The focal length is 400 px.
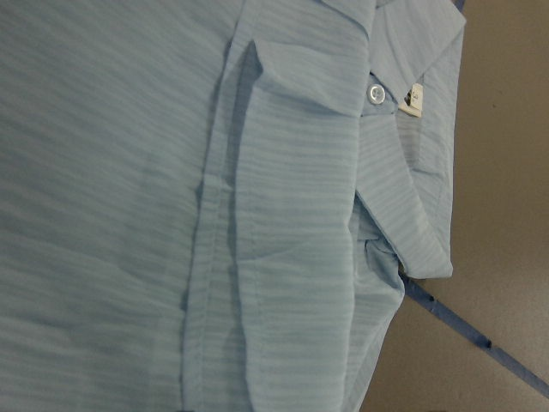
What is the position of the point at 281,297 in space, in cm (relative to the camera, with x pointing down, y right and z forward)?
(4.1, 0.3, 17.7)

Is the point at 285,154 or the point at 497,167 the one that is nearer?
the point at 285,154

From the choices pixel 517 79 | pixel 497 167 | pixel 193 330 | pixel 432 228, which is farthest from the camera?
pixel 517 79

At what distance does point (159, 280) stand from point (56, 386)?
0.154 feet

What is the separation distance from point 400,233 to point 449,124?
0.107 m

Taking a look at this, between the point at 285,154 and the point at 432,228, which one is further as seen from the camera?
the point at 432,228

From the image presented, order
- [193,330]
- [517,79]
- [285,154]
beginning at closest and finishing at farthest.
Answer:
[193,330] < [285,154] < [517,79]

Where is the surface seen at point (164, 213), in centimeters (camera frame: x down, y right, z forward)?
(0.3, -4.4, 15.6)

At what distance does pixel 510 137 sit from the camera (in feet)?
1.121

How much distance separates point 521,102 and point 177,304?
1.178ft

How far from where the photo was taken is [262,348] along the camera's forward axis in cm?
16.9

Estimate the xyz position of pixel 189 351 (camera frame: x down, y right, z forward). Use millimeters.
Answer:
(58, -34, 155)

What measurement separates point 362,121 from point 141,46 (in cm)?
12.6

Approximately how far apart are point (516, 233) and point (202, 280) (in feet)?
0.933

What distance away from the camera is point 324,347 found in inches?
7.15

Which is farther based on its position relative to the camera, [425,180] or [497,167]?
[497,167]

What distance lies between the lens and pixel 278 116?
19.1 centimetres

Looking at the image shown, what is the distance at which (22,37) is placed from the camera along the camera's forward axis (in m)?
0.135

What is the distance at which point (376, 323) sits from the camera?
213mm

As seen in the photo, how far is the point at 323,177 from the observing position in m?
0.198

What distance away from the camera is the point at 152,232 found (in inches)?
6.00

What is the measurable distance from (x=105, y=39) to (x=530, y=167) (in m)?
0.362

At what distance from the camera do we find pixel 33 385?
0.126 metres
